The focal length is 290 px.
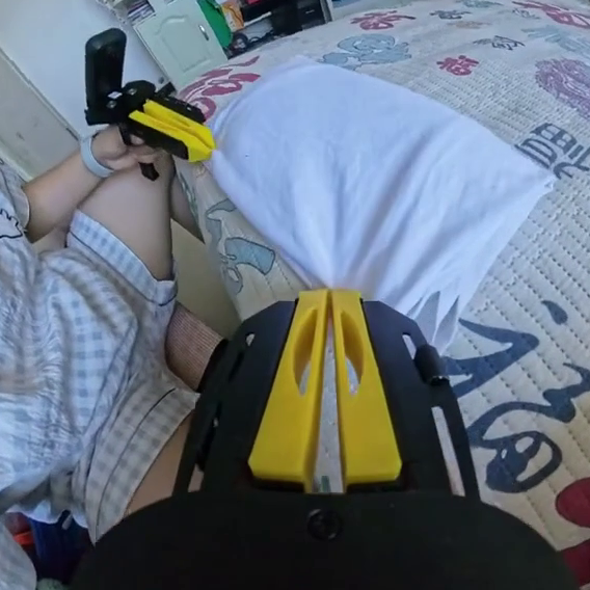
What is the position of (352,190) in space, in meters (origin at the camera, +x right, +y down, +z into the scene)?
(0.037, -0.069, 0.183)

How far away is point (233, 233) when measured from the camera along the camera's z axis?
0.814ft

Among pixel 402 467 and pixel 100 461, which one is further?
pixel 100 461

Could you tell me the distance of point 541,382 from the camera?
0.372 ft

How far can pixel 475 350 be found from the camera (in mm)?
136

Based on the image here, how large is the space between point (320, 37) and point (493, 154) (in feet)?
1.388

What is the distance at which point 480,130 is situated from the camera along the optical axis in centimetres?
17.0

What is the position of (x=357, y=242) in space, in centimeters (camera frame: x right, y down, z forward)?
(3.7, -3.2, 17.1)

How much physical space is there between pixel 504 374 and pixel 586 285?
82 mm

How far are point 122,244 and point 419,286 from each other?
409 millimetres

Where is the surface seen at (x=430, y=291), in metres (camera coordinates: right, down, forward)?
(0.075, -0.002, 0.150)

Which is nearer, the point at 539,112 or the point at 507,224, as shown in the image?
the point at 507,224

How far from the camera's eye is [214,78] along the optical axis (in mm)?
388

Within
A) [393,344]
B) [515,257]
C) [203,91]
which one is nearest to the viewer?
[393,344]

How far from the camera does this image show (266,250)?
22.0cm

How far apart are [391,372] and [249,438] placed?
0.042 m

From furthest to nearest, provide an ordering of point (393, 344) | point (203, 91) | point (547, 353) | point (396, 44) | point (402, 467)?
1. point (203, 91)
2. point (396, 44)
3. point (547, 353)
4. point (393, 344)
5. point (402, 467)

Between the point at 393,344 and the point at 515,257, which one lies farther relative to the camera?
the point at 515,257

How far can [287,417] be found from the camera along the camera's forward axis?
0.230ft

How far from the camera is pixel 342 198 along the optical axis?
184 mm

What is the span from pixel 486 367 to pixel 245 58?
565 mm

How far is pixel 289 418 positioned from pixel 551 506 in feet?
0.487

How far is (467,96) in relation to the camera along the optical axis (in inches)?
8.58
